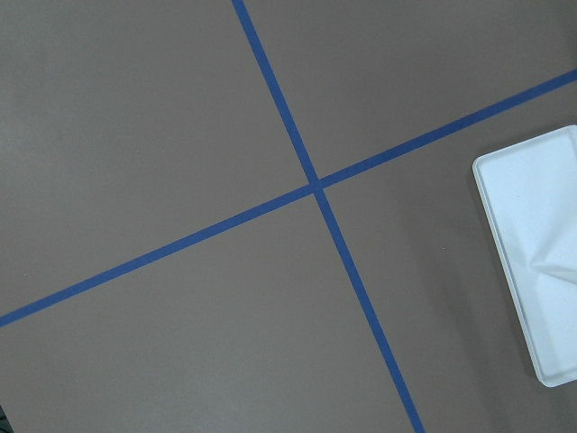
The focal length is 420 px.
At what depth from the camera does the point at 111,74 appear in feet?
1.347

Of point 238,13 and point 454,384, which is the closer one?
point 238,13

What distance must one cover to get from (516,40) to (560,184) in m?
0.145

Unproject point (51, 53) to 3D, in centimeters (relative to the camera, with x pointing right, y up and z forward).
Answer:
(-23.3, 16.2, 41.0)

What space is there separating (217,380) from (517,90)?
414 mm

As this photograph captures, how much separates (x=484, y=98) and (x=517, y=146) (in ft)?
0.183

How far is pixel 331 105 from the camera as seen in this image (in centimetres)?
40.7

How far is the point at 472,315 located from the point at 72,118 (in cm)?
44.5

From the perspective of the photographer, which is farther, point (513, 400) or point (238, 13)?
point (513, 400)

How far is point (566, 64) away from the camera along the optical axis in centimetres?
39.8

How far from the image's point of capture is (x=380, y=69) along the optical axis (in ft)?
1.323

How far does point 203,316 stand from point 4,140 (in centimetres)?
26.7

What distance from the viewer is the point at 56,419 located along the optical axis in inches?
17.46

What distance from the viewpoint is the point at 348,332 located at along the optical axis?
42.7 cm

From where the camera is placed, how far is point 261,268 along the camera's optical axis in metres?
0.424

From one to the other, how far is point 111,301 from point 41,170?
150 millimetres

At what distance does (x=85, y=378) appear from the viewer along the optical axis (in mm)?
439

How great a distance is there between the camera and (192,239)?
1.387ft

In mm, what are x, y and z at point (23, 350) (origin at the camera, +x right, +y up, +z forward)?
(-278, -138, 438)

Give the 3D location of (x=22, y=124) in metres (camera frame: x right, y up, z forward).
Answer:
(-0.266, 0.095, 0.417)
